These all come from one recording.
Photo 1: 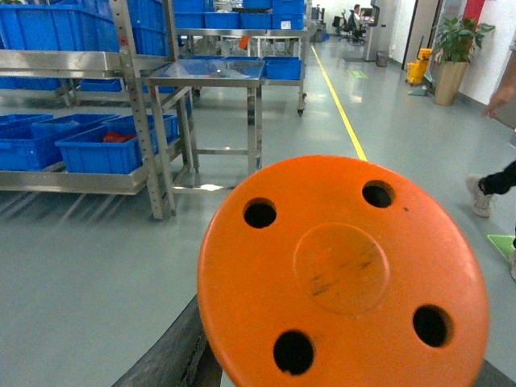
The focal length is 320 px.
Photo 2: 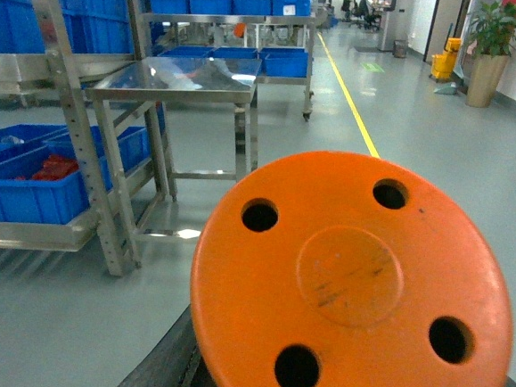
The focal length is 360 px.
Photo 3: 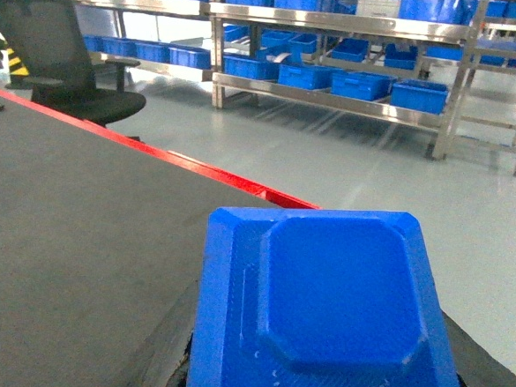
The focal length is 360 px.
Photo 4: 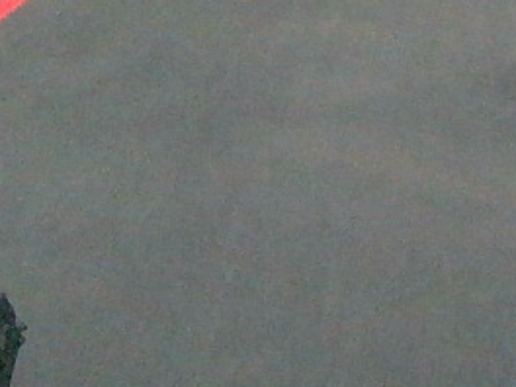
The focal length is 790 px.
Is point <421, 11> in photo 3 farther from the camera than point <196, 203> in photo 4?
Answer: yes
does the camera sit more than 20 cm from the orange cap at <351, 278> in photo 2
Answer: no
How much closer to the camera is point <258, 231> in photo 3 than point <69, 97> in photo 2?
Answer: 103.8 cm
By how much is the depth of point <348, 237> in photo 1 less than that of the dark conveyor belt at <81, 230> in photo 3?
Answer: 38.1 cm
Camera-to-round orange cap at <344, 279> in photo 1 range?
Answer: 7.6 cm
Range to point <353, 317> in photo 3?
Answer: 6.2 cm
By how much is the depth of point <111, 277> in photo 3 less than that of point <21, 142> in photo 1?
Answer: 118.4 cm
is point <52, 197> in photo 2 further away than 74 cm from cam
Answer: yes
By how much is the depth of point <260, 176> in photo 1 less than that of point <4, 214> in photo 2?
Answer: 115.3 cm
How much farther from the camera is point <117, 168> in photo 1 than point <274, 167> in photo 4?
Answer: 100.1 cm
